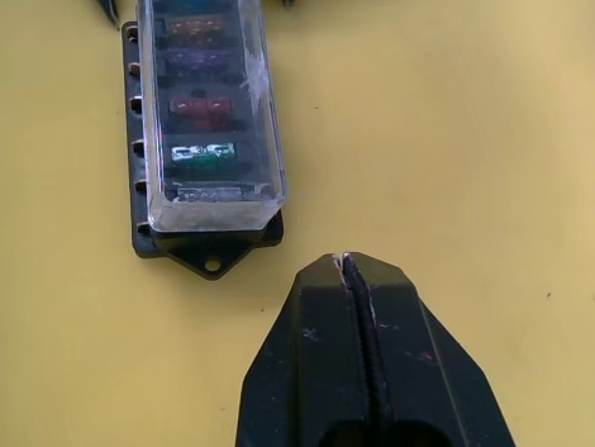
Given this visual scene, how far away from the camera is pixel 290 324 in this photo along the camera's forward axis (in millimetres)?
73

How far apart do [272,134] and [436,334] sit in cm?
10.6

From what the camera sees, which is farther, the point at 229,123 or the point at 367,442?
the point at 229,123

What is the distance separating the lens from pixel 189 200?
0.486 feet

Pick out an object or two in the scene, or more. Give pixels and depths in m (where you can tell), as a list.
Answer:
- small fuses [203,110]: 0.162 m
- clear cover [255,76]

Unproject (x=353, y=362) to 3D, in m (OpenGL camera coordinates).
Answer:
(0.007, -0.018, -0.064)

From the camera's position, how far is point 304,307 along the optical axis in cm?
7.1

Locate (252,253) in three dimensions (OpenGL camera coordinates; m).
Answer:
(-0.016, -0.011, -0.181)

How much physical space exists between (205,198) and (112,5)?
4.09 inches

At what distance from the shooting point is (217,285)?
176 millimetres

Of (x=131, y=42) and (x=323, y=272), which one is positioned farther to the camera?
(x=131, y=42)

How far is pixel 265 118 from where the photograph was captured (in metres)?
0.165

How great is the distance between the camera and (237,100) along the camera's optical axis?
0.543 feet

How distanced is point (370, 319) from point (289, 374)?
1.4 cm

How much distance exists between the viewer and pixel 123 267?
173 mm

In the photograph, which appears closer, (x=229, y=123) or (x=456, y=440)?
(x=456, y=440)

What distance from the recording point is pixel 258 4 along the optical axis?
0.587 ft

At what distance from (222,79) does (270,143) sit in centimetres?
2.9
